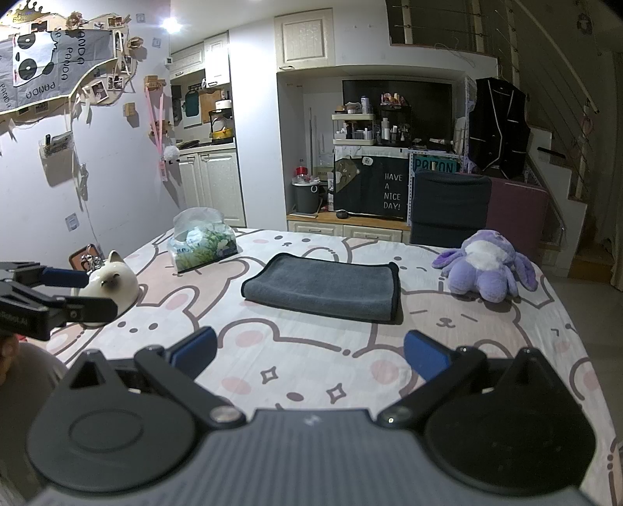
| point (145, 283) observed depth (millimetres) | 661 |
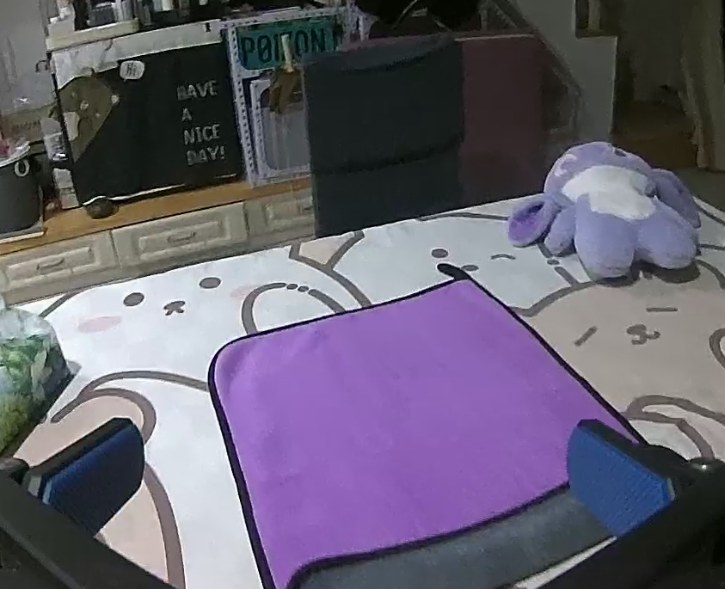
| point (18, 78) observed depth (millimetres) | 2206 |
